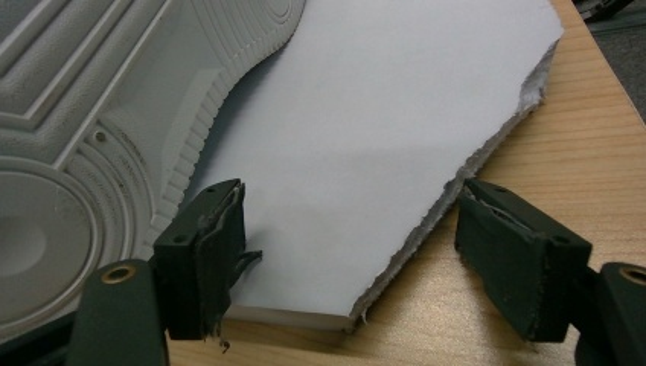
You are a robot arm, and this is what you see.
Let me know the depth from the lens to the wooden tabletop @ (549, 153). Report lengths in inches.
4.6in
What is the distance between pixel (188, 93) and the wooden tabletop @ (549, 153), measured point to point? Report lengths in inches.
5.1in
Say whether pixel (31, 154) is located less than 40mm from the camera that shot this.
No
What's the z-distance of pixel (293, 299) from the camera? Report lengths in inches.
3.7in
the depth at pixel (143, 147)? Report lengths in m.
0.103m
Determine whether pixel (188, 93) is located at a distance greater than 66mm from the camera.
Yes
